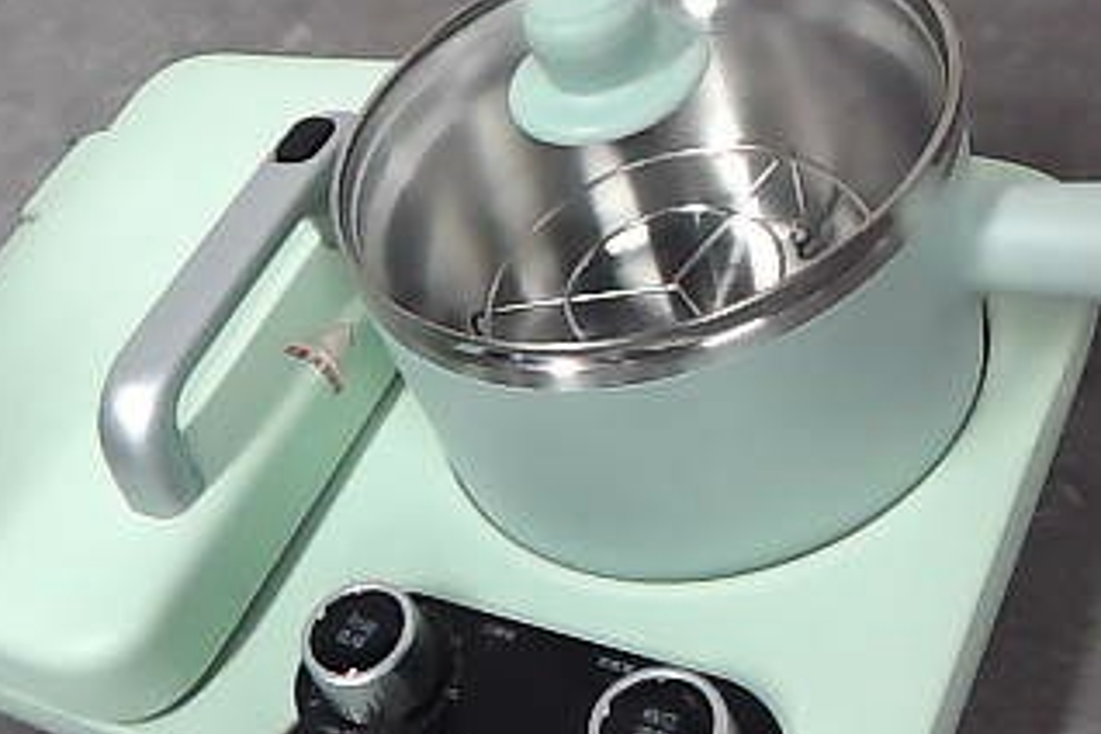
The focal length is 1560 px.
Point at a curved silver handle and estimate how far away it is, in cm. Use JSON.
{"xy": [140, 417], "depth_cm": 42.9}
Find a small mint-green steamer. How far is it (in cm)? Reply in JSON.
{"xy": [669, 226], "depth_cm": 40.7}
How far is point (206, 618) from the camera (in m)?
0.433
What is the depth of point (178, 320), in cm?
44.0
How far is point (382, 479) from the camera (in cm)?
46.7
